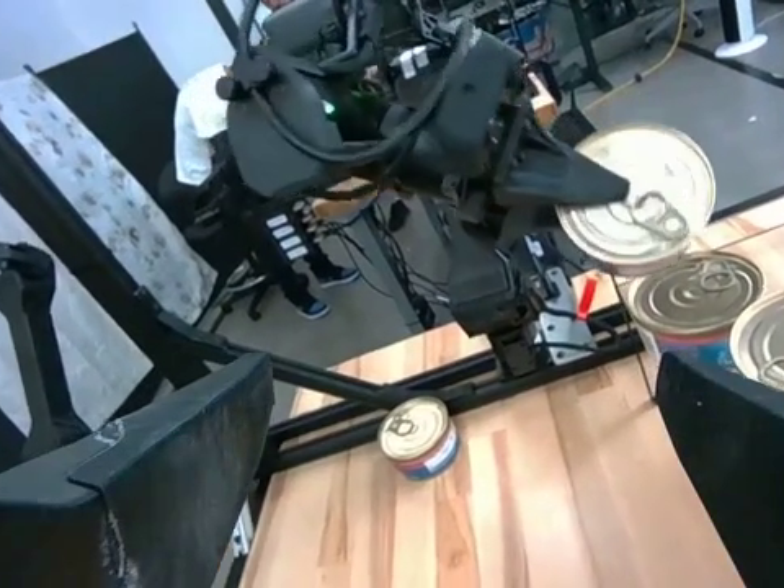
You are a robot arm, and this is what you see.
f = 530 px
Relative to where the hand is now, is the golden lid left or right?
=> right
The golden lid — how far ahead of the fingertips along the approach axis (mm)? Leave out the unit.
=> 207
